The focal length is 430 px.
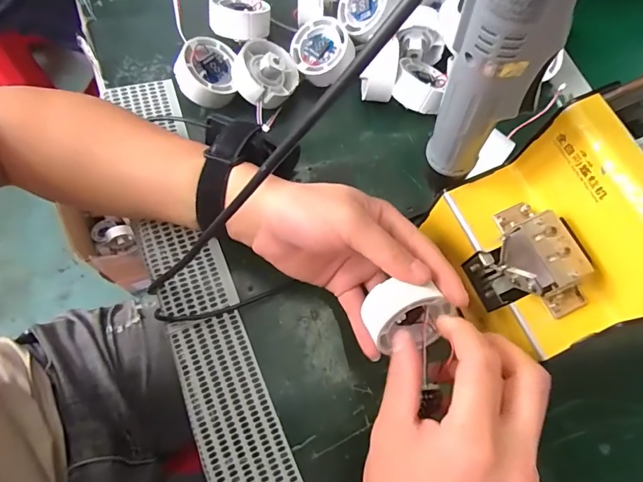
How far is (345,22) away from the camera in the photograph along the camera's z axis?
39.9cm

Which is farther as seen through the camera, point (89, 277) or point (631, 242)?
point (89, 277)

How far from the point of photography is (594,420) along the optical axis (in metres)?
0.319

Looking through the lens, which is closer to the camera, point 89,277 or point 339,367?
point 339,367

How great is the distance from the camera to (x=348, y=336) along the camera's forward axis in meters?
0.328

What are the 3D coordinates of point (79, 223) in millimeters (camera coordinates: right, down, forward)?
(-527, -37, 953)

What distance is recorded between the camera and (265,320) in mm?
329

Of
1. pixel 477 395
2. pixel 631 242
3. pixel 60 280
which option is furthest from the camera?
pixel 60 280

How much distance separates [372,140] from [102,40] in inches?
11.65

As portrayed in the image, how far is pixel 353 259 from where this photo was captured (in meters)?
0.310

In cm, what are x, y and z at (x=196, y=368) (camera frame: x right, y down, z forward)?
(-9.2, 9.3, 31.9)

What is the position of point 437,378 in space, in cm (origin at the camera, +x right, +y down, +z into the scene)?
(7.2, 8.6, 26.9)

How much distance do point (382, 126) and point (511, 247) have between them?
0.177 meters

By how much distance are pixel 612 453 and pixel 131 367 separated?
45.1 centimetres

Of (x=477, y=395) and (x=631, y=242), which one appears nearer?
(x=477, y=395)

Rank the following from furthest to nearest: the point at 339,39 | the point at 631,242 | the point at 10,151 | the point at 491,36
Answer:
the point at 339,39 → the point at 10,151 → the point at 631,242 → the point at 491,36

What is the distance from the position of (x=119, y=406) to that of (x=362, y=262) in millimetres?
322

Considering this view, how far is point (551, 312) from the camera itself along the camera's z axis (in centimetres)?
26.6

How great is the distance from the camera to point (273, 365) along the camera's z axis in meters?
0.322

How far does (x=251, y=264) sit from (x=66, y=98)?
184 millimetres

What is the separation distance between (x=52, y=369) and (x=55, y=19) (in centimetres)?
67.1

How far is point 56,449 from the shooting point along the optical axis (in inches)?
15.47

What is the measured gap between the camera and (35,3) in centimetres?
76.0
